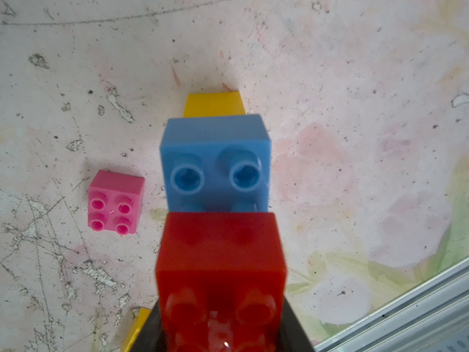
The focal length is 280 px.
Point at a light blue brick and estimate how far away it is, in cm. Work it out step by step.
Position in the image: (213, 150)
Opposite edges: (161, 163), (270, 163)
Size in pixels = 270 − 161 = 109 px
Physical size ≈ 3.2 cm
Distance from the camera = focal length × physical size ÷ size in pixels = 280 × 3.2 ÷ 109 = 8.2 cm
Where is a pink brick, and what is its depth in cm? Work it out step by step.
Position in the image: (116, 190)
Opposite edges: (110, 230), (118, 173)
Size in pixels = √((118 − 110)² + (230 − 173)²) = 58 px
Physical size ≈ 3.6 cm
Distance from the camera = focal length × physical size ÷ size in pixels = 280 × 3.6 ÷ 58 = 17.4 cm
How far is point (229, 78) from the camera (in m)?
0.17
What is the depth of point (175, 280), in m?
0.07
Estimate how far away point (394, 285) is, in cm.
25.6
